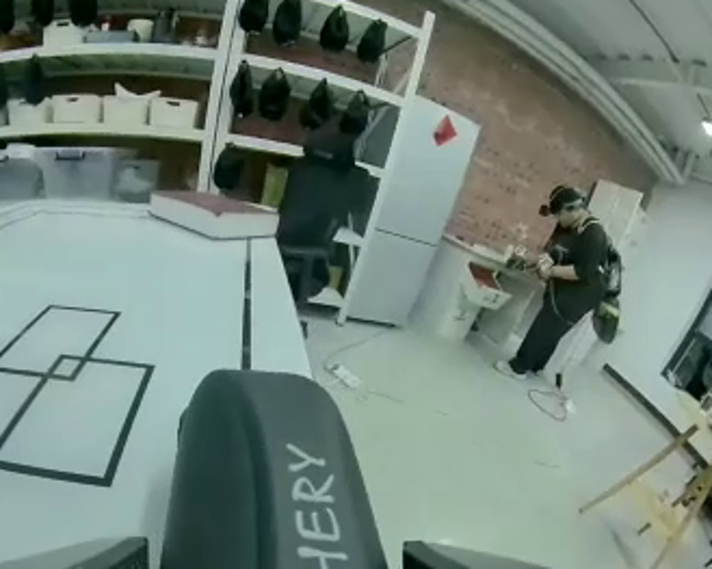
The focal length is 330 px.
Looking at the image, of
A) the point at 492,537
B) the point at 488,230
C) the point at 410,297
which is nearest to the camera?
the point at 492,537

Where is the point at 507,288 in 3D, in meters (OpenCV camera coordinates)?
(1.350, -0.005, 2.945)

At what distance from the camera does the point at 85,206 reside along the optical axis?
22.08 inches

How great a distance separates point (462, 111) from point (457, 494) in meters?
2.73

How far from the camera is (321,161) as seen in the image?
169.7cm

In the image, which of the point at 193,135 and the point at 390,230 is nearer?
the point at 193,135

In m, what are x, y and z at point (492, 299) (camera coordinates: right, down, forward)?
(1.025, 0.082, 2.486)

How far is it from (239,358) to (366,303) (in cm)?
217.9

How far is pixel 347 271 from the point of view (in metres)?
2.23

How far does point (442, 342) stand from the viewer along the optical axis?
8.590ft

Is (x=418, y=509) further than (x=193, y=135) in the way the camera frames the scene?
No

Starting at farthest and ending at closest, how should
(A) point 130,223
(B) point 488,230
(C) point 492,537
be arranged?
1. (B) point 488,230
2. (C) point 492,537
3. (A) point 130,223

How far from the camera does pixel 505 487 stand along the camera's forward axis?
50.11 inches

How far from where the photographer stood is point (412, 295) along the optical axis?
2.49m

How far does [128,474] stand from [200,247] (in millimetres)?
382

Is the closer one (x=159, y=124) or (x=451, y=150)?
(x=159, y=124)

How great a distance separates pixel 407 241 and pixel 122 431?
224.4 cm

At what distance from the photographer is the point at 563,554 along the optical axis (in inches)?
38.97

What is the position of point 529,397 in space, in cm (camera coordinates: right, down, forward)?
(131.1, 75.2, 226.1)

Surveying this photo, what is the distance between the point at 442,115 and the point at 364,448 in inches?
75.88

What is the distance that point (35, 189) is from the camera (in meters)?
1.34

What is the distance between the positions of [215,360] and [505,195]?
3337 millimetres

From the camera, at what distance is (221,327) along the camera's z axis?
245mm
